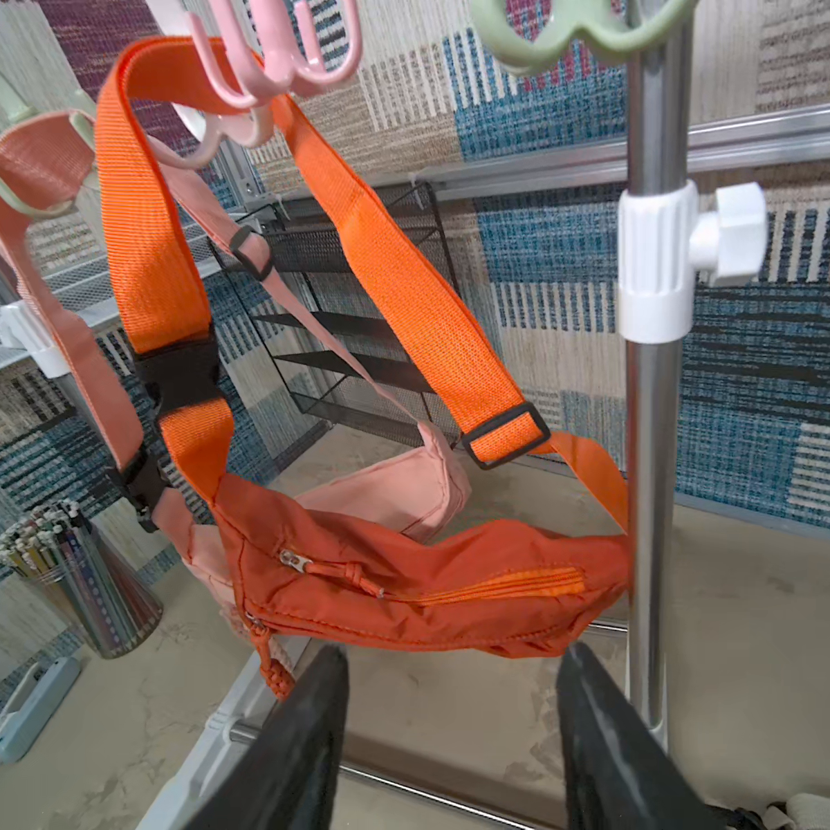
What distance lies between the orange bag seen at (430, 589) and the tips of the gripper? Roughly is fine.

24 centimeters

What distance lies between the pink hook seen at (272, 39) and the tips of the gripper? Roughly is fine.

21 centimeters

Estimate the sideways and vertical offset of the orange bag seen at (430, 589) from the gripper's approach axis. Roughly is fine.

left 2 centimeters / down 16 centimeters

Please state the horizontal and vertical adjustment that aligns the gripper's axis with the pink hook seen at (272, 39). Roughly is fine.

left 7 centimeters / up 13 centimeters

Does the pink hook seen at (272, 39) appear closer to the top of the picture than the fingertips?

yes

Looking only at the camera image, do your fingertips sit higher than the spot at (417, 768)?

yes

